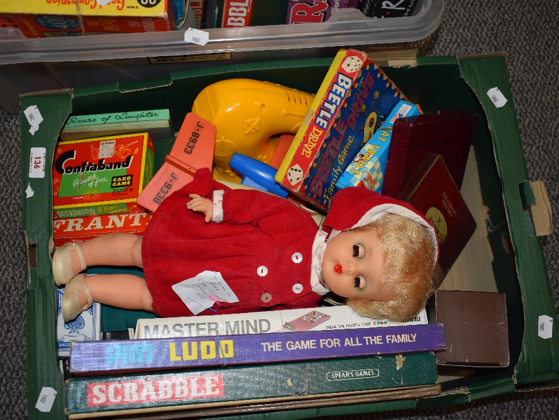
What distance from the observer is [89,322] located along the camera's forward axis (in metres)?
0.89

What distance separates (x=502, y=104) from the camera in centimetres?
93

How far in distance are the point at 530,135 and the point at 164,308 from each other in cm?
93

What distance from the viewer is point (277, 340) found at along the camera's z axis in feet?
2.34

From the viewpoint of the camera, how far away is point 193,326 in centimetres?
78

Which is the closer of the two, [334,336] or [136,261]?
[334,336]

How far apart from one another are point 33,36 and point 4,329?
575mm

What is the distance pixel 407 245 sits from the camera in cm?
77

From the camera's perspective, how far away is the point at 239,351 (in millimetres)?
702

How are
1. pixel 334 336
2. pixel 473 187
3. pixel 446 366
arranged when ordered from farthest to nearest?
pixel 473 187 > pixel 446 366 > pixel 334 336

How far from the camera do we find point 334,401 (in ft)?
2.48

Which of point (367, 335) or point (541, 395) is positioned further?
point (541, 395)

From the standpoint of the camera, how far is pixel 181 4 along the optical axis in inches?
35.0

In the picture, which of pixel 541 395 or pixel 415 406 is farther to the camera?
pixel 541 395

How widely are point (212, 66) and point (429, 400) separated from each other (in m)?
0.68

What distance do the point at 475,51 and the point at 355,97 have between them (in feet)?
1.66

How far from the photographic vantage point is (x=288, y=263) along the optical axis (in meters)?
0.84

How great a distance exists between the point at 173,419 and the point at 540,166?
3.18 ft

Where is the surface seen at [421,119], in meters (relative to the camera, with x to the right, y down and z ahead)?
(0.25, -0.16, 0.93)

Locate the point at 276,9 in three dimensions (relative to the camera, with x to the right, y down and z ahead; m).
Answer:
(-0.01, -0.37, 0.97)

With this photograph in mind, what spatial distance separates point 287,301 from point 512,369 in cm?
38

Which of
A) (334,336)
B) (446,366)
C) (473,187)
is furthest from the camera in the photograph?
(473,187)

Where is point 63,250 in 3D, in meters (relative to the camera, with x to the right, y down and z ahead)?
(-0.36, 0.07, 0.86)
